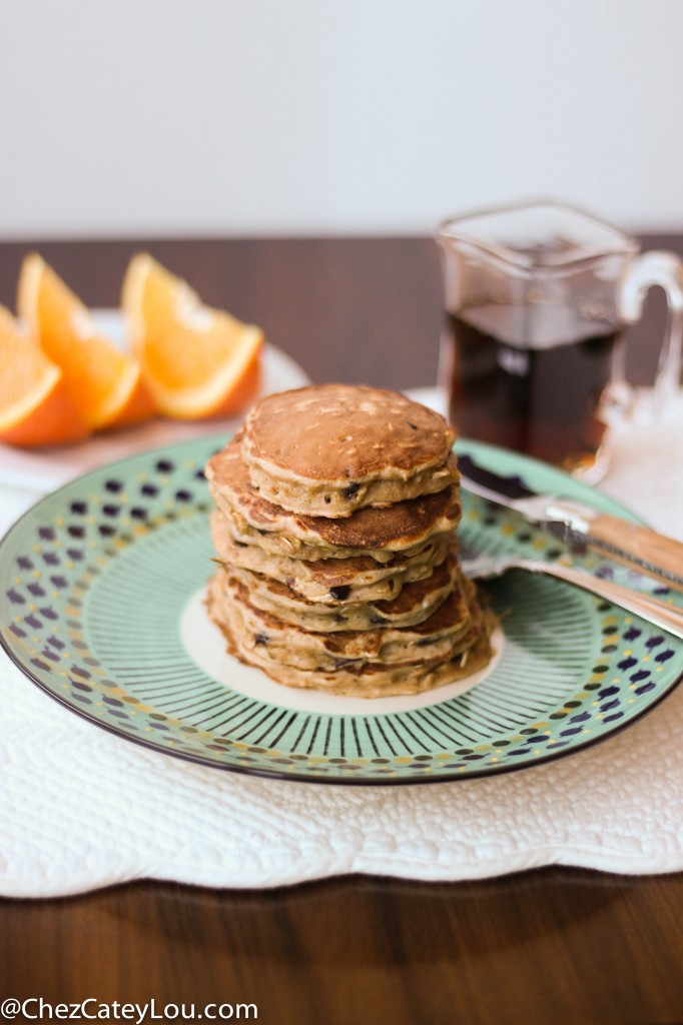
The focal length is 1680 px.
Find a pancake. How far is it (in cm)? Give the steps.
Pixel: (359, 670)
Opposite edges: (227, 647), (482, 668)
Size in pixels = sqrt((482 - 227)**2 + (668 - 647)**2) = 256 px
Real size ~ 7.8 cm
Depth = focal length * real size / size in pixels = 1680 * 7.8 / 256 = 51.2 cm
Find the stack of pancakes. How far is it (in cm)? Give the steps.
Pixel: (345, 545)
Opposite edges: (295, 390), (391, 692)
Size in pixels = sqrt((391 - 295)**2 + (692 - 390)**2) = 317 px
Real size ~ 9.5 cm
Depth = focal length * real size / size in pixels = 1680 * 9.5 / 317 = 50.3 cm
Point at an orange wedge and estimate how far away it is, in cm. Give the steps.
Pixel: (82, 349)
Opposite edges: (23, 263), (131, 421)
Size in pixels = sqrt((131 - 23)**2 + (421 - 263)**2) = 191 px
Real size ~ 8.0 cm
Depth = focal length * real size / size in pixels = 1680 * 8.0 / 191 = 70.4 cm
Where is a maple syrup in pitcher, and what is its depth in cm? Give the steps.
Pixel: (528, 379)
Opposite edges: (446, 332), (604, 424)
Size in pixels = sqrt((604 - 446)**2 + (424 - 332)**2) = 183 px
Real size ~ 7.1 cm
Depth = focal length * real size / size in pixels = 1680 * 7.1 / 183 = 65.2 cm
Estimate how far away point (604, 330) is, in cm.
64.7
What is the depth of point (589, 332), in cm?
64.3
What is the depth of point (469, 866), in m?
0.451
